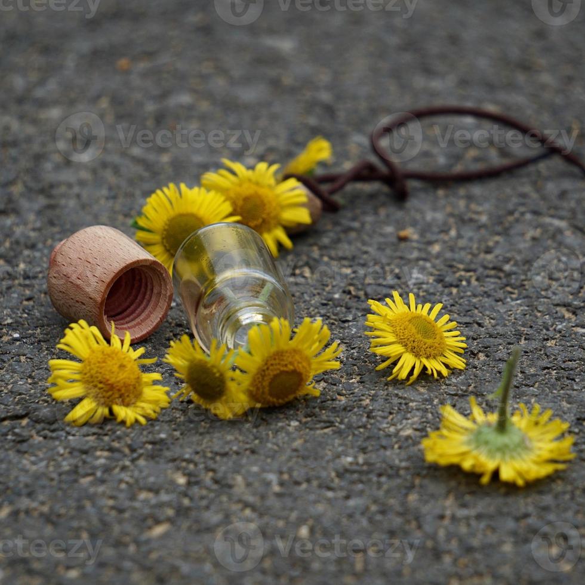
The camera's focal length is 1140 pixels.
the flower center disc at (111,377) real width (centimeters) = 1.1
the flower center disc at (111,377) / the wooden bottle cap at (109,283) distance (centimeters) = 2.1
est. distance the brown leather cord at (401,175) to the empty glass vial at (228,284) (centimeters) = 8.5
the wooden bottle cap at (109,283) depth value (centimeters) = 21.1
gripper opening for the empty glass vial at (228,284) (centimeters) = 2.2
